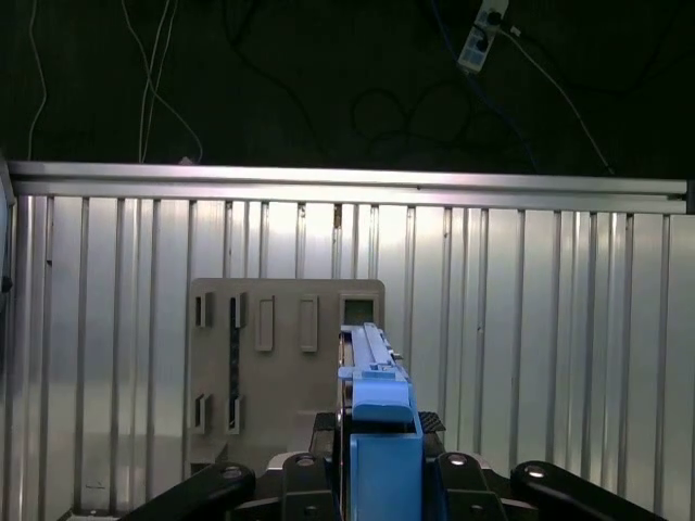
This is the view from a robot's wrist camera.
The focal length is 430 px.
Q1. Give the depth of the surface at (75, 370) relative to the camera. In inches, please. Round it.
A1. Around 19 in

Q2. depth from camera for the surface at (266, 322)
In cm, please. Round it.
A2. Around 45 cm

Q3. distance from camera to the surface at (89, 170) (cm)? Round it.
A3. Around 47 cm

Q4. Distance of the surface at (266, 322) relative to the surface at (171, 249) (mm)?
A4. Around 135 mm

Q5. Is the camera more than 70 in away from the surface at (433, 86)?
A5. No

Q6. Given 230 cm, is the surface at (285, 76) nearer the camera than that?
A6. Yes

